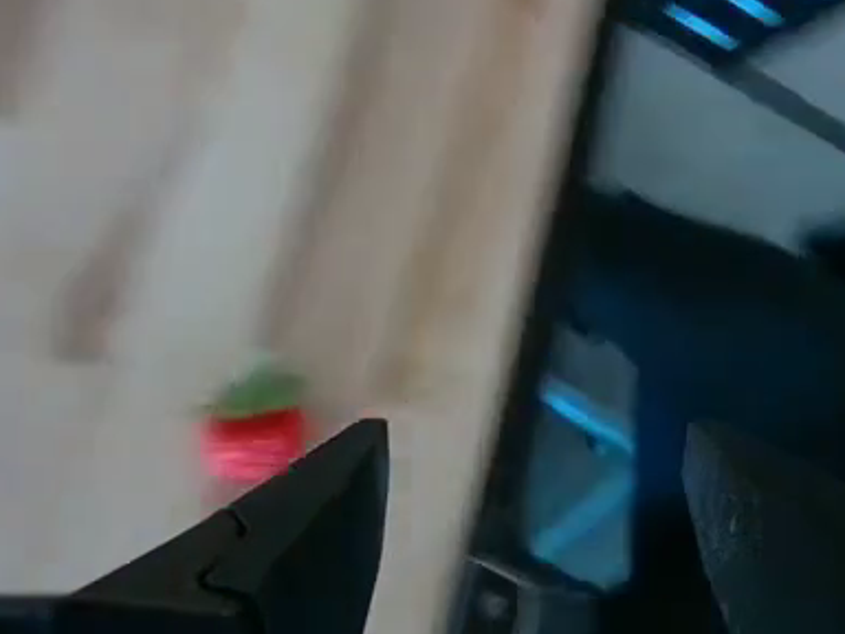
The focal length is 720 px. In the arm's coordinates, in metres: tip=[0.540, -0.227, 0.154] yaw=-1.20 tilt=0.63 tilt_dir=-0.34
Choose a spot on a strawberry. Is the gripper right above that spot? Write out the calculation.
Strawberry: pixel (254, 434)
Going straight down, the gripper lands at: (339, 434)
Error right in the image ≈ -0.027 m
Error up in the image ≈ 0.001 m
Image right, in the arm's axes = (cos(yaw), sin(yaw)) = (cos(-1.20), sin(-1.20)) = (0.362, -0.932)
Image up, in the arm's axes = (-sin(yaw), cos(yaw)) = (0.932, 0.362)
Move = error right × image right + error up × image up = -0.027 × (0.362, -0.932) + 0.001 × (0.932, 0.362) = (-0.009, 0.026) m
Goal = tip + move = (0.540, -0.227) + (-0.009, 0.026) = (0.531, -0.201) m
Length of the move = √((-0.009)² + 0.026²) = 0.028 m
Lined up (within 0.02 m)? 0.028 ≥ 0.02, so no
